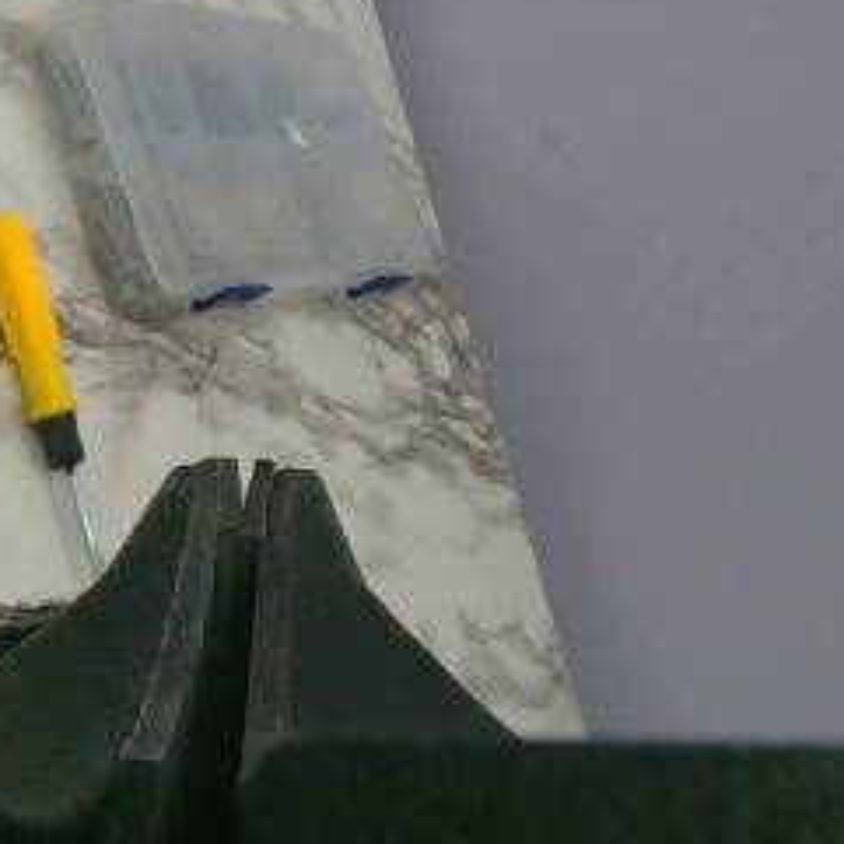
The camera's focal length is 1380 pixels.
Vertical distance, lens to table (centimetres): 36.5
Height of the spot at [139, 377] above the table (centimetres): 0.0
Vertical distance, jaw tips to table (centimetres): 27.2
